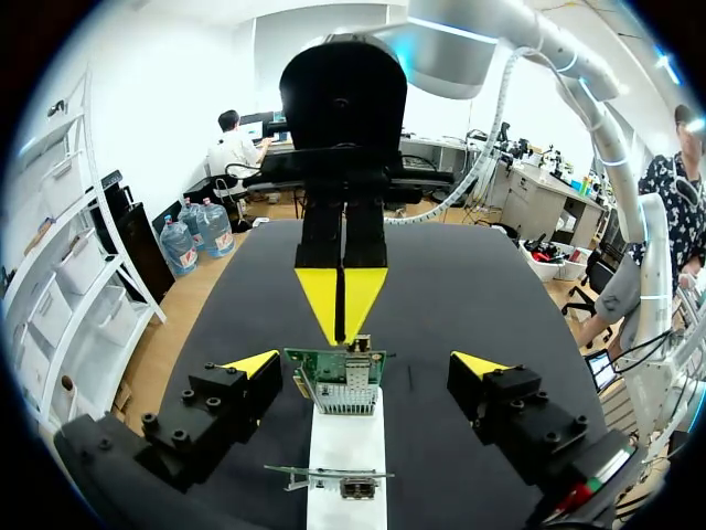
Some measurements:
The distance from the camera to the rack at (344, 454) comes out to 18.8 centimeters.
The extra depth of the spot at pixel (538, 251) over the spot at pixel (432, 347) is 119.1 centimeters.
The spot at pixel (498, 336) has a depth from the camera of 31.6 centimeters.
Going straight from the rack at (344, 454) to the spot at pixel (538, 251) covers 198.5 centimeters.
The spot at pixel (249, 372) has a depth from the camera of 7.6 centimeters.
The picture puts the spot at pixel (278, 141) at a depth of 208.3 centimeters.
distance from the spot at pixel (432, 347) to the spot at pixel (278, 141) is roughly 251.7 centimeters
